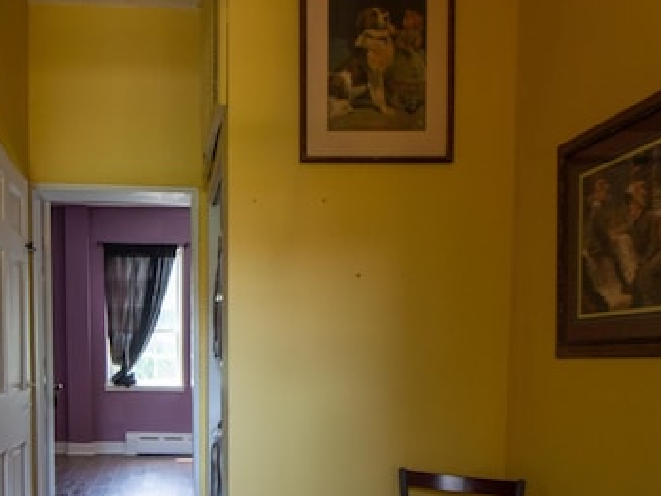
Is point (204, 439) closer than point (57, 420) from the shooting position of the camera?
Yes

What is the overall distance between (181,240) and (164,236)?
20 cm

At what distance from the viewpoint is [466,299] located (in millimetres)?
2163

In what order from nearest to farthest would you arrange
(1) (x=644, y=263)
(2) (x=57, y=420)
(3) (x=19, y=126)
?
1. (1) (x=644, y=263)
2. (3) (x=19, y=126)
3. (2) (x=57, y=420)

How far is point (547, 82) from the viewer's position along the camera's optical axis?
204 centimetres

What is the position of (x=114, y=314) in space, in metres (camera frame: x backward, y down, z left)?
(-6.02, 0.75, 2.43)

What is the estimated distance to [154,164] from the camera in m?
3.13

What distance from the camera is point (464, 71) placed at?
2217mm

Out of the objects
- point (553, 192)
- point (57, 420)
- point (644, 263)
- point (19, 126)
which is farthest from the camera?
point (57, 420)

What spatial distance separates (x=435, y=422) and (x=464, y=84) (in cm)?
124

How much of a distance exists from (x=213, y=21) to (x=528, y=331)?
1.71 m

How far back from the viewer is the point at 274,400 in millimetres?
1997

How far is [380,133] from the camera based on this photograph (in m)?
2.15

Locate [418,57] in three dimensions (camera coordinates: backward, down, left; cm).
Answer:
(-219, -67, -30)

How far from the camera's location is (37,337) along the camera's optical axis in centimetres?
289

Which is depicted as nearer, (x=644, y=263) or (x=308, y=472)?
(x=644, y=263)

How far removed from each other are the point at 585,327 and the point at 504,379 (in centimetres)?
50

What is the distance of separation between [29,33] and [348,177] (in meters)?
2.14

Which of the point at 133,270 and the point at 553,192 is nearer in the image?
the point at 553,192

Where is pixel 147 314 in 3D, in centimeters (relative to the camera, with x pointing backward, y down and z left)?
(-609, 75, 207)

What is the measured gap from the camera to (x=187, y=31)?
3275mm

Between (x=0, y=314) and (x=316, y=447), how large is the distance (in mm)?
1502

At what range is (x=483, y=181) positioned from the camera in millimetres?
2211
